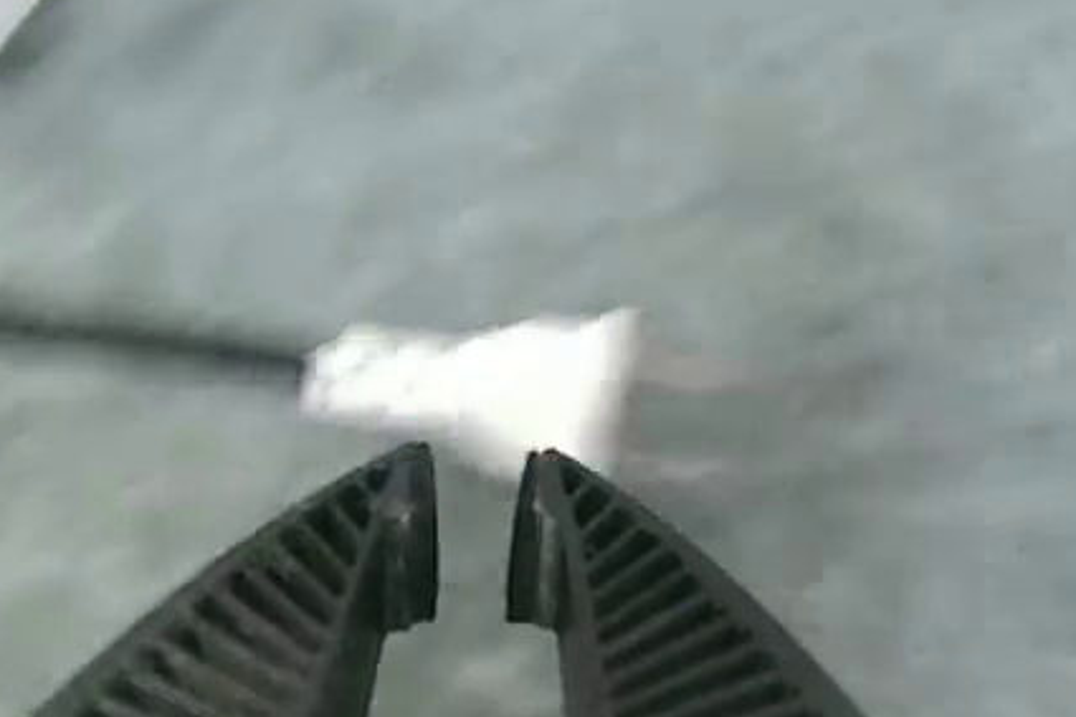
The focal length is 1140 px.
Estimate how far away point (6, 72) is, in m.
0.150
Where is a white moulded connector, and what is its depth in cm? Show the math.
Position in the image: (535, 386)
Edges: (305, 412), (626, 391)
Span in pixels = √((626 − 305)² + (412 − 391)²) = 322 px
Actual span ≈ 4.5 cm
Depth = focal length × actual span / span in pixels = 1140 × 4.5 / 322 = 15.9 cm
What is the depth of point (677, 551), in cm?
10.9
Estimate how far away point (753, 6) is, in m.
0.178
